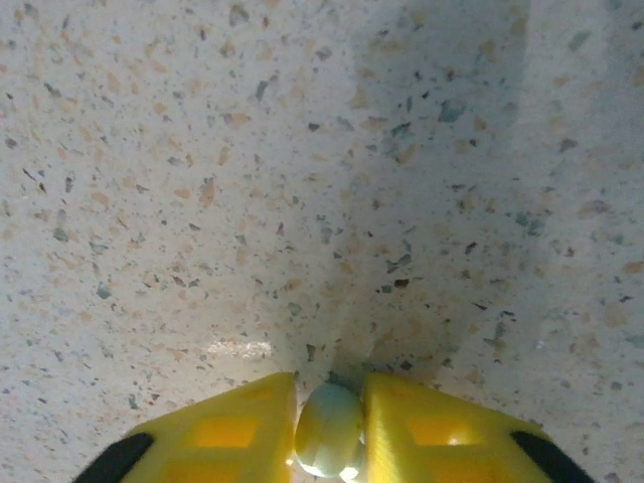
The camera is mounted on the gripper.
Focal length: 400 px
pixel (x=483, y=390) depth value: 85 mm
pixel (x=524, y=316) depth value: 77 mm
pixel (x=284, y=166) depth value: 76 mm
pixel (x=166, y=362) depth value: 104 mm
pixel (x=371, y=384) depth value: 81 mm
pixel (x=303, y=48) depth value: 68 mm
